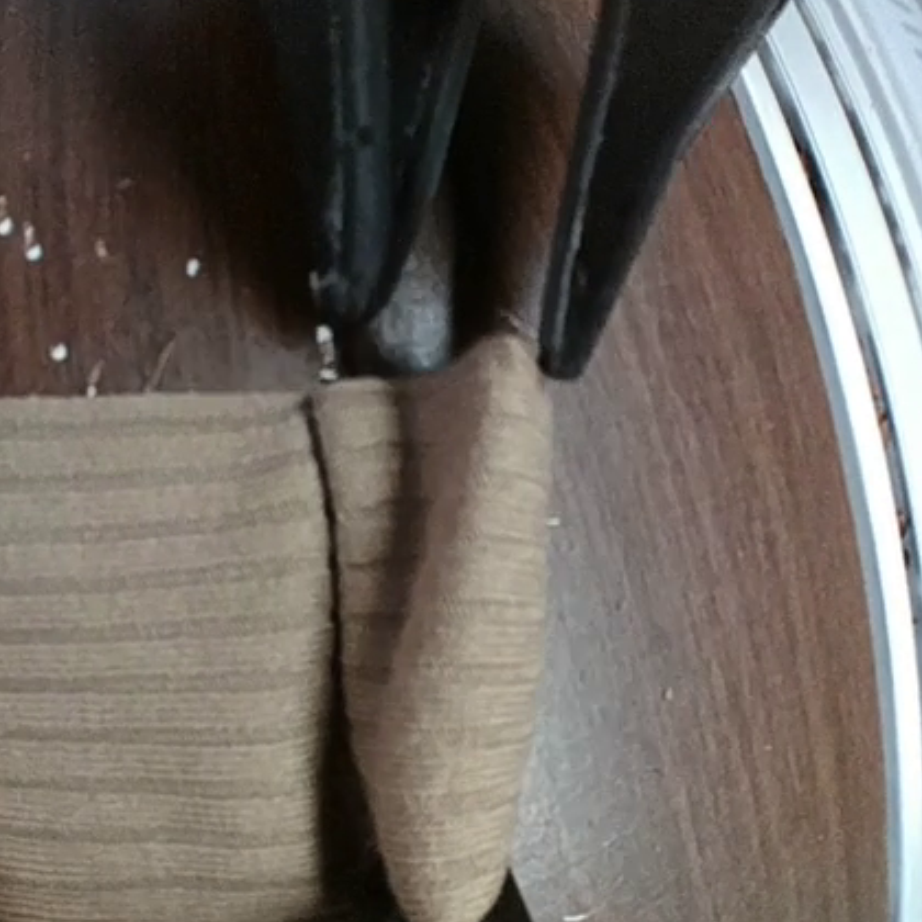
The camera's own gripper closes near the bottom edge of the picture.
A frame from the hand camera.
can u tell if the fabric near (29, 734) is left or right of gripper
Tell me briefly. I'm going with left.
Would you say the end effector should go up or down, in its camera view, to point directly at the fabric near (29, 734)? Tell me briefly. Up, in the image.
